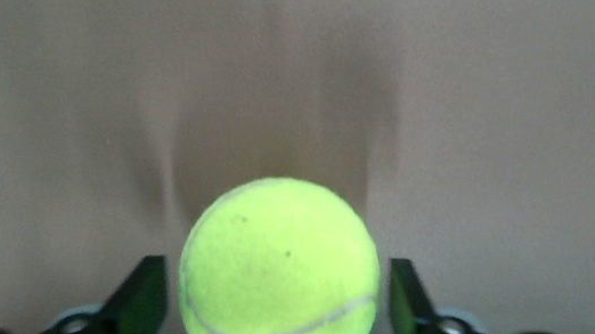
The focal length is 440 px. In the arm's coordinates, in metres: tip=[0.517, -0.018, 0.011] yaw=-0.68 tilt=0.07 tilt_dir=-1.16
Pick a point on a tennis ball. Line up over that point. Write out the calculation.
Tennis ball: at (280, 276)
Where the gripper would land: (281, 274)
Error right in the image ~ 0.000 m
Error up in the image ~ 0.019 m
Image right, in the arm's axes = (cos(yaw), sin(yaw)) = (cos(-0.68), sin(-0.68)) = (0.778, -0.629)
Image up, in the arm's axes = (-sin(yaw), cos(yaw)) = (0.629, 0.778)
Move = error right * image right + error up * image up = 0.000 * (0.778, -0.629) + 0.019 * (0.629, 0.778) = (0.012, 0.015) m
Goal = tip + move = (0.517, -0.018) + (0.012, 0.015) = (0.529, -0.003) m
Length of the move = sqrt(0.012**2 + 0.015**2) = 0.019 m
Lined up to begin with (within 0.02 m)? 0.019 < 0.02, so yes
